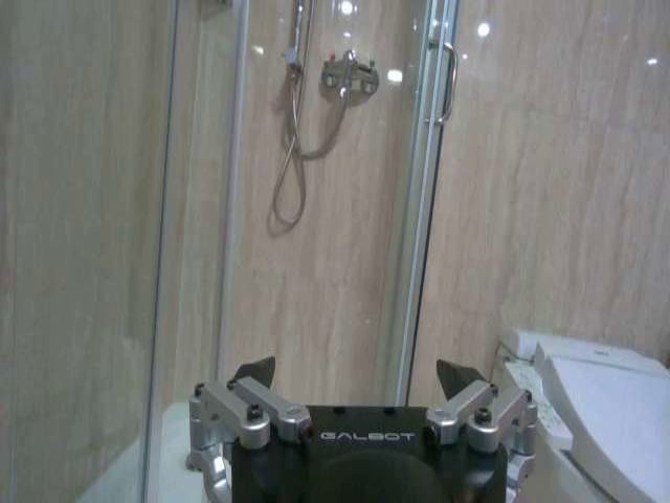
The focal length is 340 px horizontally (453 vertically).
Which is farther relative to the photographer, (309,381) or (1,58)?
(309,381)

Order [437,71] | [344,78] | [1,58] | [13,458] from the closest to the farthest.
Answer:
[1,58], [13,458], [437,71], [344,78]

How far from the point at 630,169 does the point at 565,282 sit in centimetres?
37.5

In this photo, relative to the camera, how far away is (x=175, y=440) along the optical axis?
113.4 cm

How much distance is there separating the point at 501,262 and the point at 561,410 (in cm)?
46.2

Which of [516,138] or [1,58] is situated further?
[516,138]

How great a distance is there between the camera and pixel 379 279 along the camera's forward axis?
4.098ft

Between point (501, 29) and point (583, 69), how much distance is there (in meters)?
0.31

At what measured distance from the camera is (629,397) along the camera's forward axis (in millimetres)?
883

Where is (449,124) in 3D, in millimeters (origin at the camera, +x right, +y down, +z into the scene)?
(380, -338, 1206)

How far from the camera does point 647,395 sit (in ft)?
2.94

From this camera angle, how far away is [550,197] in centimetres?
123.4

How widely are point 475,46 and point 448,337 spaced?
2.592 ft

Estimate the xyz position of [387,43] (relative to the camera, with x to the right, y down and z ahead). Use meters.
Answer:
(0.164, -0.557, 1.220)

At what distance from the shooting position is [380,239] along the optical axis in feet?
4.08

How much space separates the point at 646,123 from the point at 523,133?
0.43 metres

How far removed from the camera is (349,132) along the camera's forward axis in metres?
1.23

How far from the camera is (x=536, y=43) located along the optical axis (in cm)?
121.2

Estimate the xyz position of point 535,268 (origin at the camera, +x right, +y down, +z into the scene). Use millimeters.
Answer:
(706, 47, 1244)

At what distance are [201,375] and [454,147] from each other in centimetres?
111.0

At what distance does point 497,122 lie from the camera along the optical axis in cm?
122.6

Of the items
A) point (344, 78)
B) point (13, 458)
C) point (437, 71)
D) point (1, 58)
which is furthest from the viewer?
point (344, 78)

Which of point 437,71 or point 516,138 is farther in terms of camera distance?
point 516,138
